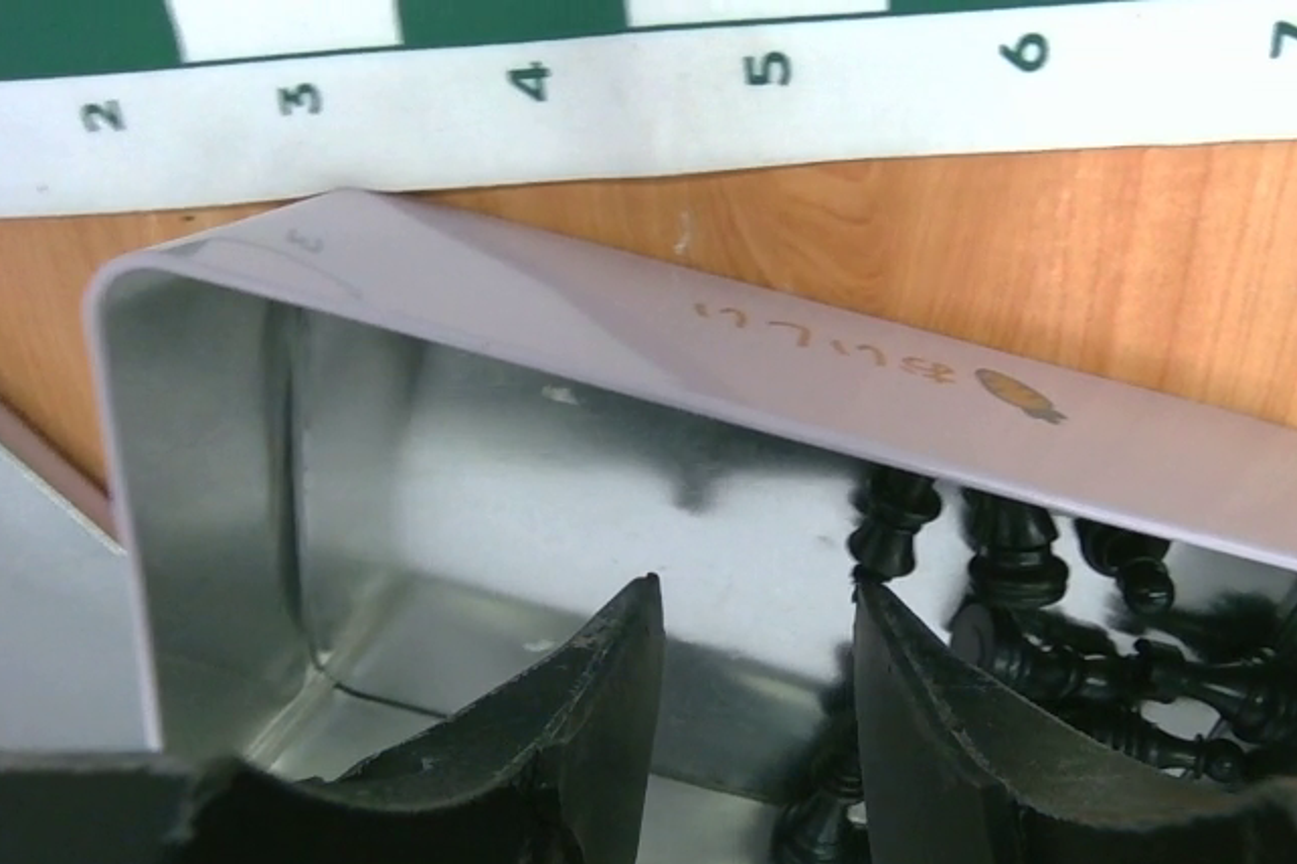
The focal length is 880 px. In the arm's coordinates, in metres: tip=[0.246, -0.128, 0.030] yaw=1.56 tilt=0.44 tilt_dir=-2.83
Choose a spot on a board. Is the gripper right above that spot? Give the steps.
Board: pixel (79, 106)
Where the gripper would land: (775, 532)
Gap right in the image: about -0.116 m
Gap up in the image: about 0.073 m
Image right, in the arm's axes = (cos(yaw), sin(yaw)) = (cos(1.56), sin(1.56)) = (0.011, 1.000)
Image up, in the arm's axes = (-sin(yaw), cos(yaw)) = (-1.000, 0.011)
Move = gap right * image right + gap up * image up = -0.116 * (0.011, 1.000) + 0.073 * (-1.000, 0.011) = (-0.074, -0.115) m
Target = tip + move = (0.246, -0.128) + (-0.074, -0.115) = (0.172, -0.243) m
Length of the move = sqrt((-0.074)^2 + (-0.115)^2) = 0.137 m
Lined up (within 0.02 m)? 0.137 >= 0.02, so no
